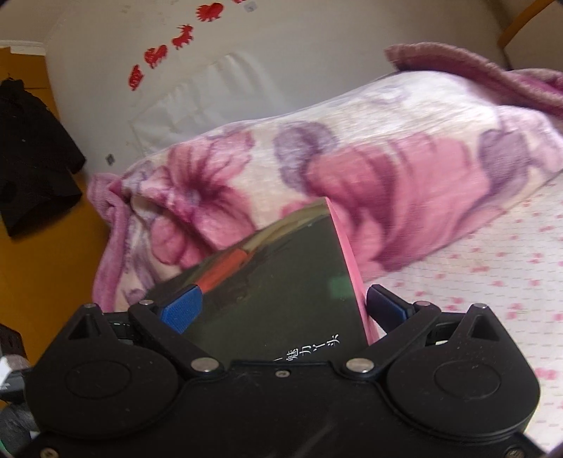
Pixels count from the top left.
Measured from the camera, the surface at (278, 195) is 0.442 meters away.
In this image, the depth of the surface at (173, 397) is roughly 0.043 meters.
The depth of the surface at (310, 435) is 0.037 meters.
From where the picture was taken, the surface at (182, 147) is about 0.589 meters away.
Of the surface at (200, 234) and the surface at (88, 175), the one farther from the camera is the surface at (88, 175).
The distance separating the surface at (310, 435) and the surface at (88, 175) is roughly 1.813 meters.
The photo places the surface at (279, 97) at a depth of 1.020 meters.
